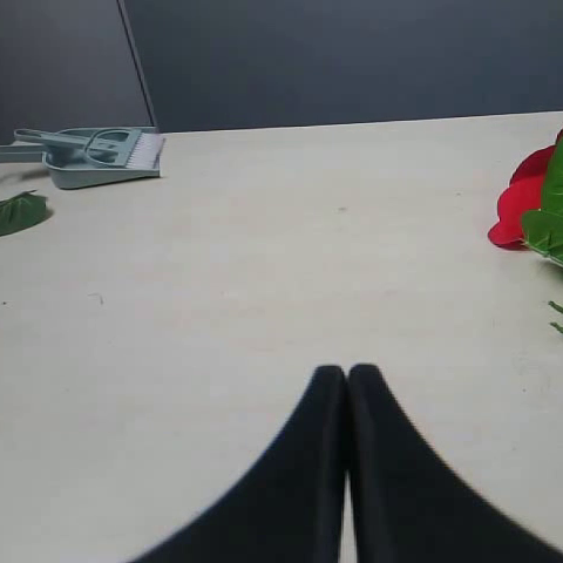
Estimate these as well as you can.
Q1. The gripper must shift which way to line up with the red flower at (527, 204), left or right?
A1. right

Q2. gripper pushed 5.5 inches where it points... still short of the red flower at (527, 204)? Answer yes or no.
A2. Yes.

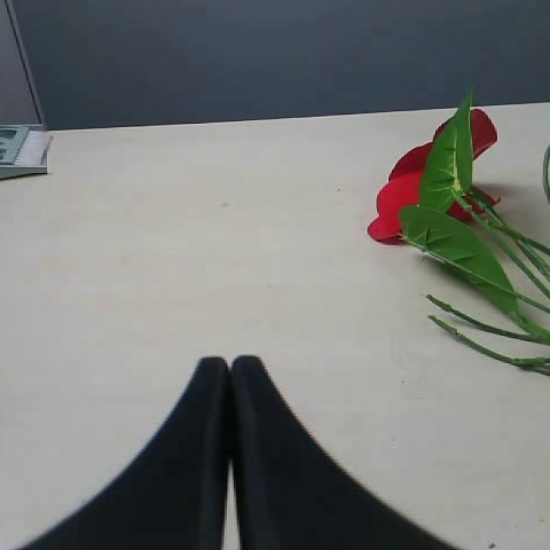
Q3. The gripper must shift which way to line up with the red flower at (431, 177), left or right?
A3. right

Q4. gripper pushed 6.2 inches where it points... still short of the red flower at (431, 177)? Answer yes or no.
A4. Yes.

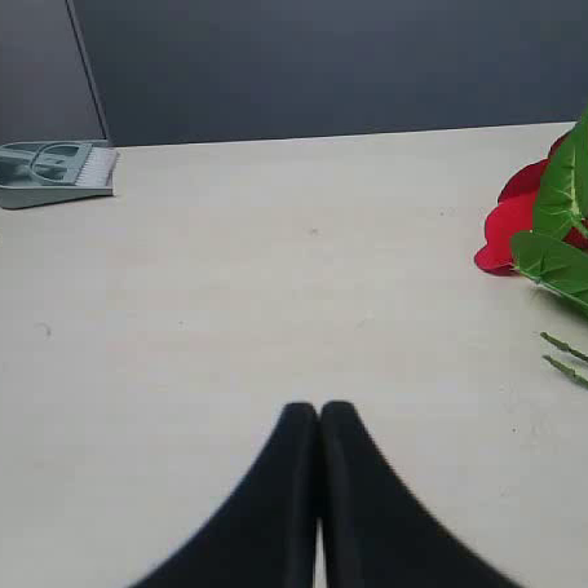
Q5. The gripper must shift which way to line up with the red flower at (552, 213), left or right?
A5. right

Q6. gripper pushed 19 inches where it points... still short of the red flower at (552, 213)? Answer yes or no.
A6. No.

